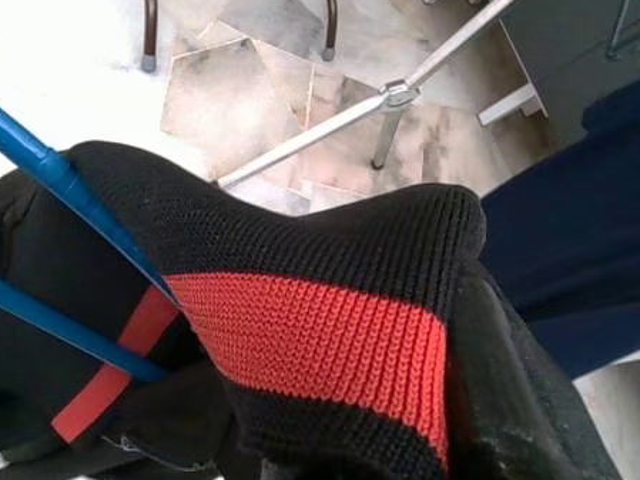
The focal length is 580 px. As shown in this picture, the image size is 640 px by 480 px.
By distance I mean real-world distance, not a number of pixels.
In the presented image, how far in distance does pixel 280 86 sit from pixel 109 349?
112.0 cm

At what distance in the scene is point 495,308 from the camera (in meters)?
0.07

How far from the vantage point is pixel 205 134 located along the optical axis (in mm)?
1110

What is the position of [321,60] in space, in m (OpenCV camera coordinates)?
(0.003, -0.418, 1.374)

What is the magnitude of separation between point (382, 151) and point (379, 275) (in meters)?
1.24

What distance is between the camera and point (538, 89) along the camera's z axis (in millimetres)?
1473

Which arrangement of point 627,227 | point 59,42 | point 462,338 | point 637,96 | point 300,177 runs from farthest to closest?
point 300,177 > point 59,42 > point 637,96 > point 627,227 > point 462,338

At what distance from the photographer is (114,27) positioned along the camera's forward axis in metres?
1.07

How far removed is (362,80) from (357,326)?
143.8 cm

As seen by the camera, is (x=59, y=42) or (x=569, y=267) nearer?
(x=569, y=267)

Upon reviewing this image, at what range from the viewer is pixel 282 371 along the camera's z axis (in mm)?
60

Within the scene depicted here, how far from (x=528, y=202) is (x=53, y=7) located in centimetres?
86.9

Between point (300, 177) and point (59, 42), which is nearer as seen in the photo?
point (59, 42)

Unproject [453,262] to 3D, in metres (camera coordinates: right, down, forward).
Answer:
(0.016, 0.003, 0.069)

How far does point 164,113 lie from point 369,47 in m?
0.64

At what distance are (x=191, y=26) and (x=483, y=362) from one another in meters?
1.23

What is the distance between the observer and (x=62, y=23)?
1.01 m

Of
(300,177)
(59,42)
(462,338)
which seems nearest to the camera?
(462,338)

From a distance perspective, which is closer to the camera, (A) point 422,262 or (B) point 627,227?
(A) point 422,262

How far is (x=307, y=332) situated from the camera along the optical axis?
61mm

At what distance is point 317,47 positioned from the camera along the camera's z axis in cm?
137.9

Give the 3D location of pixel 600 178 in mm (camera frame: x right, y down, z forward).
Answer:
(393, -85, 828)

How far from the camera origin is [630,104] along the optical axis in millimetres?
852
